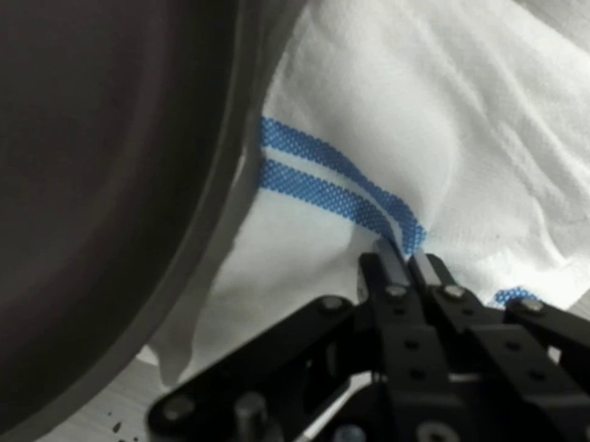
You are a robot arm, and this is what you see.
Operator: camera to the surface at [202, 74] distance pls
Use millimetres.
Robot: 160 millimetres
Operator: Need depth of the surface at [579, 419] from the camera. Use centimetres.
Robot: 7.4 centimetres
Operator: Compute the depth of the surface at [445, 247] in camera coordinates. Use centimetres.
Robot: 17.0 centimetres
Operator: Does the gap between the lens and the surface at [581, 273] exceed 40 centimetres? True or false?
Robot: false
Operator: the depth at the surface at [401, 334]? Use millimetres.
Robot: 101 millimetres
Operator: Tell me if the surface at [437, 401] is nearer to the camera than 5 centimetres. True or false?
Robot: false
